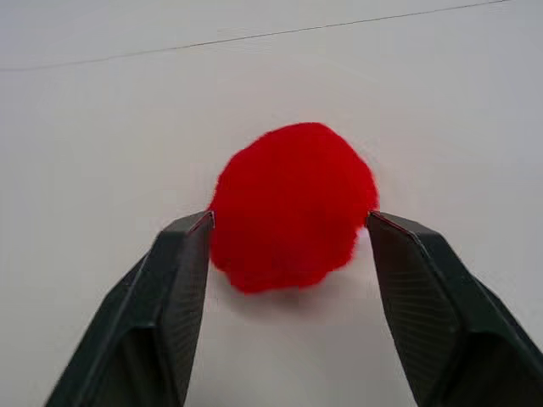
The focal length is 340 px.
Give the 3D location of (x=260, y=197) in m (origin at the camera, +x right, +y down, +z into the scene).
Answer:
(-0.002, -0.002, 0.108)

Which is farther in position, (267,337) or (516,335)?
(267,337)

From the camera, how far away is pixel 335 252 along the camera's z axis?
0.346ft

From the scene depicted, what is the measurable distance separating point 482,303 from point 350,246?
49 mm

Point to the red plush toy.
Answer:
[292,203]

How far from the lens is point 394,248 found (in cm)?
8.0

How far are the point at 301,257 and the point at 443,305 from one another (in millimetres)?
49

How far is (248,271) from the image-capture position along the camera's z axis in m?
0.108

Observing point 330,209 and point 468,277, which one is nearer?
point 468,277

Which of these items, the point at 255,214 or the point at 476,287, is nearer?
the point at 476,287

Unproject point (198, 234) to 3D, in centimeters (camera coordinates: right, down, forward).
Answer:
(-1.6, 0.8, 8.1)

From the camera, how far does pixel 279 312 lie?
0.106m

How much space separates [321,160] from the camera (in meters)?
0.114

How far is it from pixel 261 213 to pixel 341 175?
2.9 cm

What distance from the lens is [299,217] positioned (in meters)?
0.104

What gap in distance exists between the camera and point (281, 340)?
10.1cm

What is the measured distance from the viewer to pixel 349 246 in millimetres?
106

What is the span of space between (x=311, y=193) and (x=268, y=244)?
0.069 feet
